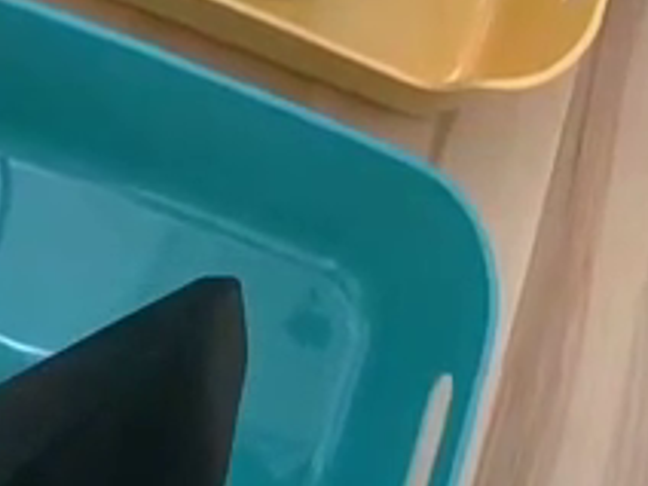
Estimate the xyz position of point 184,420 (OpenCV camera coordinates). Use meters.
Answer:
(-0.012, 0.016, 0.094)

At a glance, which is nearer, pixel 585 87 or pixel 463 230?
pixel 463 230

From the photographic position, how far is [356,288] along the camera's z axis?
33.3 centimetres

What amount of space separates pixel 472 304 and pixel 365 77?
8.7cm

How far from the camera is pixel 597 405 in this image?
350 mm

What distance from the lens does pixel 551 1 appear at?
32.5 centimetres

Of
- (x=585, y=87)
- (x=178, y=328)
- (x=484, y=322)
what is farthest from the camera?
(x=585, y=87)

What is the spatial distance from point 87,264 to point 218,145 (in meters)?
0.06

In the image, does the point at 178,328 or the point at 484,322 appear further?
the point at 484,322

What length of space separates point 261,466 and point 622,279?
0.15 metres

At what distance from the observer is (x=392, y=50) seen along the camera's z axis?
0.35 meters

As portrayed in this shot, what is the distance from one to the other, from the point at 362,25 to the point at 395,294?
0.334ft

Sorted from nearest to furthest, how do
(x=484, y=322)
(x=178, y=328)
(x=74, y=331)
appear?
(x=178, y=328)
(x=484, y=322)
(x=74, y=331)

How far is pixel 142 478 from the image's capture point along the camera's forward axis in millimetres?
86

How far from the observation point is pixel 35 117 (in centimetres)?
30.6

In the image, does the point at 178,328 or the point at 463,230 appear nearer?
the point at 178,328

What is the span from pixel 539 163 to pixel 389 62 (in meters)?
0.07

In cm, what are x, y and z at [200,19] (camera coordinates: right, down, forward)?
(-3.9, -7.2, 32.2)

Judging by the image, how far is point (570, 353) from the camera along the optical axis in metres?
0.35

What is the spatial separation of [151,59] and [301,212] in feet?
0.25

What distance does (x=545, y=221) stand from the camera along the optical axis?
1.175ft

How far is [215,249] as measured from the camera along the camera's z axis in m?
0.33

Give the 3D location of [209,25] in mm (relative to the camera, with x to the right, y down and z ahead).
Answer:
(-37, -71, 327)
